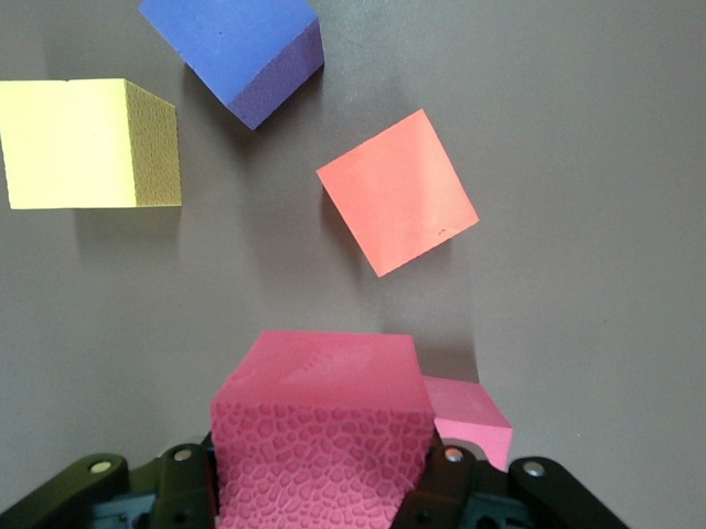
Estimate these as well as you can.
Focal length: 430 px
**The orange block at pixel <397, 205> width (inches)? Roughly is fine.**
2 in

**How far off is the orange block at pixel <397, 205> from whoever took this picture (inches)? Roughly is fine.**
8 in

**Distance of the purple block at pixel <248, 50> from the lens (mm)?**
199 mm

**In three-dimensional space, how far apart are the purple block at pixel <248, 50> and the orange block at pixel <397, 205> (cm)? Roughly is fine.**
10 cm

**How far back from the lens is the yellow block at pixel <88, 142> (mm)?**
204 mm

